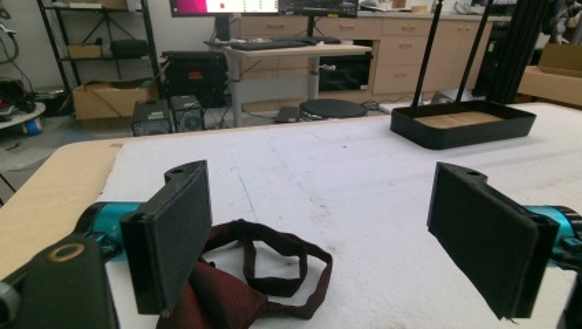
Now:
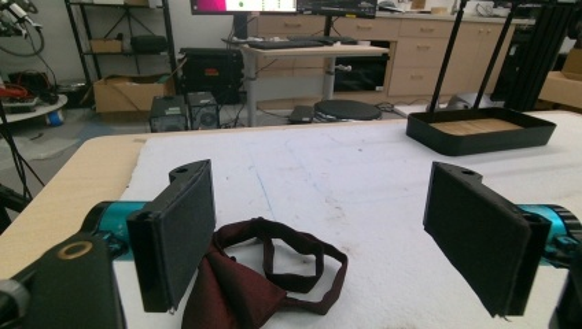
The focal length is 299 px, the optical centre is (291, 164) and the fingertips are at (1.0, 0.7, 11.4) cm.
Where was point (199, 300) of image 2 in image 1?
[173, 311]
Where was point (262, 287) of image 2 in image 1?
[241, 293]
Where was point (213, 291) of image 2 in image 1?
[189, 300]
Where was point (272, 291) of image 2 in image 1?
[252, 297]
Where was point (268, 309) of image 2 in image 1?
[248, 316]
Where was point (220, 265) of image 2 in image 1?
[196, 272]
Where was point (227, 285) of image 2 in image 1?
[203, 293]
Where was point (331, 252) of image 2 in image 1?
[315, 253]
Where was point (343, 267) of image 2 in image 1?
[328, 268]
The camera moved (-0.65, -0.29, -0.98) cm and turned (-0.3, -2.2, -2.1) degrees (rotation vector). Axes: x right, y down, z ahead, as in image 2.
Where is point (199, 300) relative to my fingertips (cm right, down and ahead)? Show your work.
In image 1: (173, 311)
Lens distortion: small
Corrected for the turn = (173, 311) rotated by (0.3, 2.2, 2.1) degrees = (181, 303)
Shift in x = 181 - 199 = -18 px
Pixels from centre = 181 - 291 = -110 px
Depth = (focal length * move right - pixels from centre * move ahead) / shift = (299 * (-0.65) - (-110) * (-0.98)) / (-18) = (-194.35 - 107.8) / (-18) = -302.15 / (-18) = 16.8 cm
Right of the camera = (x - centre x) * depth / focal length = (199 - 291) * 16.8 / 299 = -5.2 cm
Down from the camera = (y - centre y) * depth / focal length = (300 - 164) * 16.8 / 299 = 7.6 cm
Offset = (right, down, depth) - fingertips = (-5.2, 7.6, 16.8) - (1.0, 0.7, 11.4) = (-6.2, 6.9, 5.4) cm
Would closing now pinch that exact spot? no
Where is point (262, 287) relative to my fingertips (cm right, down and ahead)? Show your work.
In image 1: (241, 293)
Lens distortion: small
Corrected for the turn = (241, 293) rotated by (0.3, 2.2, 2.1) degrees = (248, 289)
Shift in x = 248 - 262 = -14 px
Pixels from centre = 248 - 291 = -43 px
Depth = (focal length * move right - pixels from centre * move ahead) / shift = (299 * (-0.65) - (-43) * (-0.98)) / (-14) = (-194.35 - 42.14) / (-14) = -236.49 / (-14) = 16.9 cm
Right of the camera = (x - centre x) * depth / focal length = (262 - 291) * 16.9 / 299 = -1.6 cm
Down from the camera = (y - centre y) * depth / focal length = (287 - 164) * 16.9 / 299 = 7.0 cm
Offset = (right, down, depth) - fingertips = (-1.6, 7.0, 16.9) - (1.0, 0.7, 11.4) = (-2.6, 6.3, 5.5) cm
Would closing now pinch that exact spot? no
